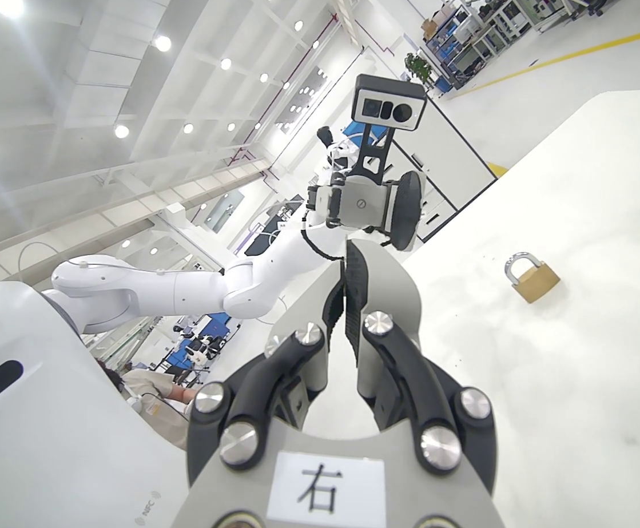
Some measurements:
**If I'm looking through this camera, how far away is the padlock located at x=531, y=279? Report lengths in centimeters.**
It's about 29.8 centimeters away.

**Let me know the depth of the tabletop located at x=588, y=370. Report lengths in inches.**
It's about 8.4 inches away.

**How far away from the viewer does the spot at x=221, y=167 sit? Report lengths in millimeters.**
About 6399 millimeters.

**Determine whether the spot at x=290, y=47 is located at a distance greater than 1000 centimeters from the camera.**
nope

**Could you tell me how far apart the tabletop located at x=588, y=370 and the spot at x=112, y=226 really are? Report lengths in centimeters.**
Roughly 521.5 centimeters in a straight line.

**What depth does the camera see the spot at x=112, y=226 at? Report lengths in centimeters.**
411.2 centimeters.

